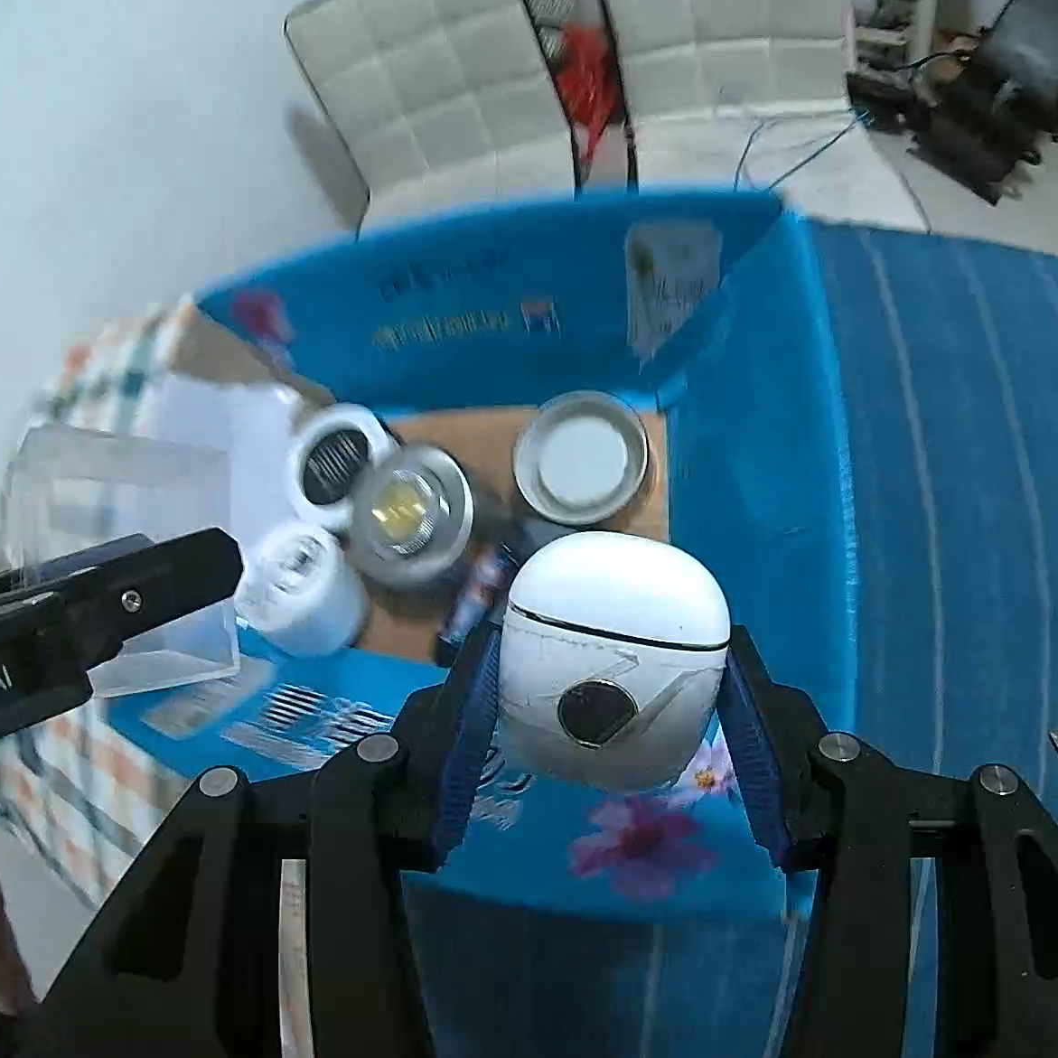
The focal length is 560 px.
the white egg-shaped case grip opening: 4.3 centimetres
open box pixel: column 728, row 444
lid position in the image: column 581, row 463
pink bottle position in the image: no pink bottle in this image
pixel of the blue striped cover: column 1017, row 444
